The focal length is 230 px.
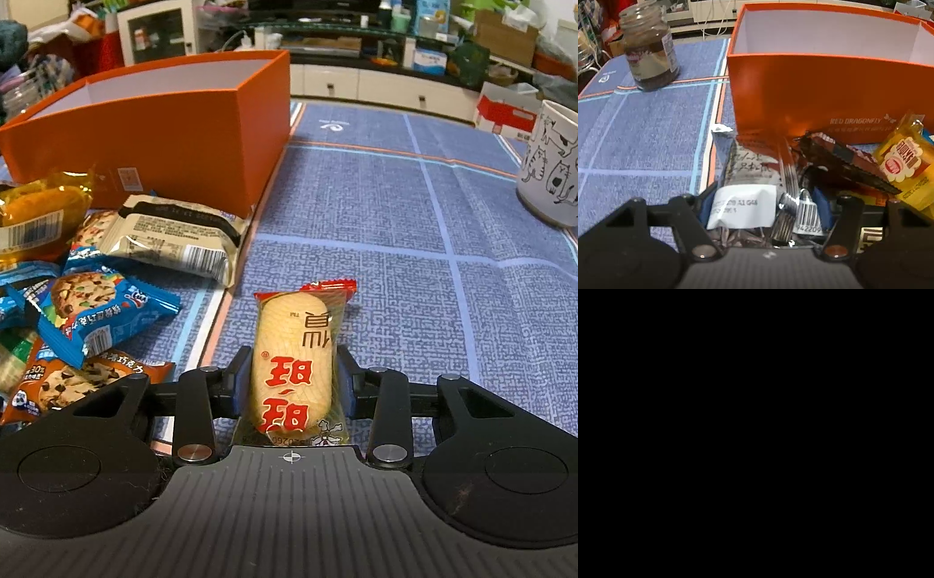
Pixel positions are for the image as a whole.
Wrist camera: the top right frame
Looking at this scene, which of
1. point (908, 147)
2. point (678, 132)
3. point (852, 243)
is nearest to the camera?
point (852, 243)

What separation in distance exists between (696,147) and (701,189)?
0.054 metres

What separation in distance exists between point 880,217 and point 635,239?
9.6 cm

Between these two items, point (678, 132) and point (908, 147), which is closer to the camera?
point (908, 147)

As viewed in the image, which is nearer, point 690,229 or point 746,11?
point 690,229

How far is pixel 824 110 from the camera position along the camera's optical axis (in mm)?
188

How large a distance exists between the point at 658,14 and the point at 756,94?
0.227 meters

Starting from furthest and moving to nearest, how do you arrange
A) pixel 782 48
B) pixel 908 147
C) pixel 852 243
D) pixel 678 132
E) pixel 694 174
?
pixel 782 48
pixel 678 132
pixel 694 174
pixel 908 147
pixel 852 243

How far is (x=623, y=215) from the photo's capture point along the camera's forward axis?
0.259 ft

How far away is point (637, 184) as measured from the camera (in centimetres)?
21.0

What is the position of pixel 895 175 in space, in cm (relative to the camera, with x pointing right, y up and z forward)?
(9.4, -2.3, 13.1)

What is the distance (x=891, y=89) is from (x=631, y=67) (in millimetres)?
339

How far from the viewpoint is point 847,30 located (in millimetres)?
281

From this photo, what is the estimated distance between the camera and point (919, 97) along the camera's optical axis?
0.567ft

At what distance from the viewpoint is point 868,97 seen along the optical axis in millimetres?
174

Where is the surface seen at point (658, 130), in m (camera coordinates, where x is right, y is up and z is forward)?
(-0.121, 0.016, 0.260)

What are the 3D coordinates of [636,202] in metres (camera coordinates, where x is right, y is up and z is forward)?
(-0.053, -0.026, 0.088)

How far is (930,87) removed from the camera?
0.162 metres

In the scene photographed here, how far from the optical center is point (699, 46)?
0.408m

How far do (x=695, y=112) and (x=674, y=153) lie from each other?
68mm

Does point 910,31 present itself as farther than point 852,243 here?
Yes

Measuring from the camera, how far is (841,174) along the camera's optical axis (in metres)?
0.127

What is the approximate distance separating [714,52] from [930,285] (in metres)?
0.422
